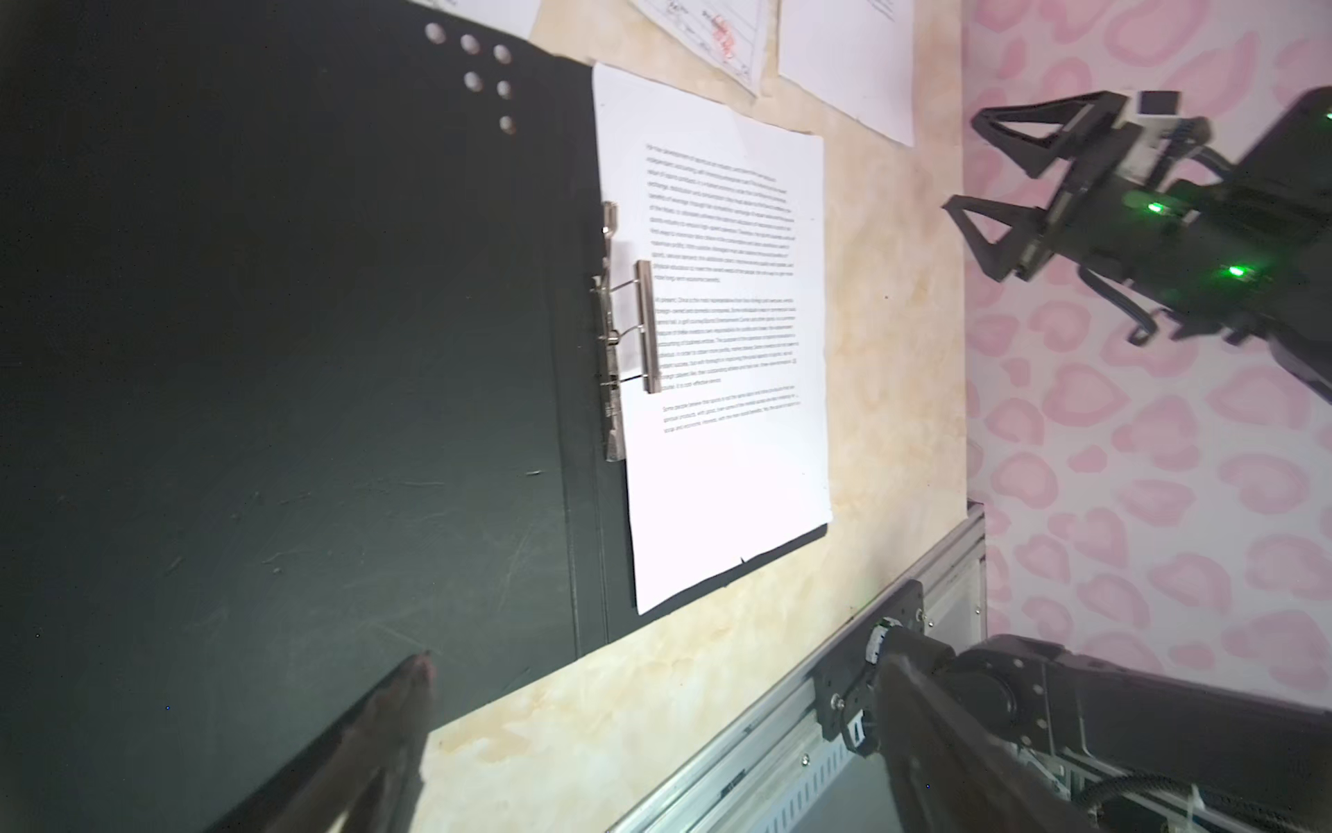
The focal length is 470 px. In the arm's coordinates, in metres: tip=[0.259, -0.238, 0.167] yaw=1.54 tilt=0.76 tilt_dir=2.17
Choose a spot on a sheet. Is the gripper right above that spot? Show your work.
Sheet: pixel (714, 180)
Spot straight below the gripper: (441, 521)
Offset right in the picture: about 0.174 m
Offset up in the picture: about 0.188 m
Picture right, in the arm's axes = (cos(yaw), sin(yaw)) = (cos(1.54), sin(1.54)) = (0.031, 1.000)
Picture up, in the arm's axes = (-sin(yaw), cos(yaw)) = (-1.000, 0.031)
Move = offset right * picture right + offset up * picture up = 0.174 * (0.031, 1.000) + 0.188 * (-1.000, 0.031) = (-0.183, 0.180) m
Goal = tip + move = (0.259, -0.238) + (-0.183, 0.180) = (0.076, -0.058) m
Length of the move = sqrt((-0.183)^2 + 0.180^2) = 0.257 m
Lined up (within 0.02 m)? 0.257 >= 0.02, so no
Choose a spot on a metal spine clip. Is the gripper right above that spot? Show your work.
Metal spine clip: pixel (608, 362)
Spot straight below the gripper: (441, 521)
Offset right in the picture: about 0.090 m
Offset up in the picture: about 0.072 m
Picture right, in the arm's axes = (cos(yaw), sin(yaw)) = (cos(1.54), sin(1.54)) = (0.031, 1.000)
Picture up, in the arm's axes = (-sin(yaw), cos(yaw)) = (-1.000, 0.031)
Move = offset right * picture right + offset up * picture up = 0.090 * (0.031, 1.000) + 0.072 * (-1.000, 0.031) = (-0.069, 0.092) m
Goal = tip + move = (0.259, -0.238) + (-0.069, 0.092) = (0.190, -0.146) m
Length of the move = sqrt((-0.069)^2 + 0.092^2) = 0.115 m
Lined up (within 0.02 m)? 0.115 >= 0.02, so no
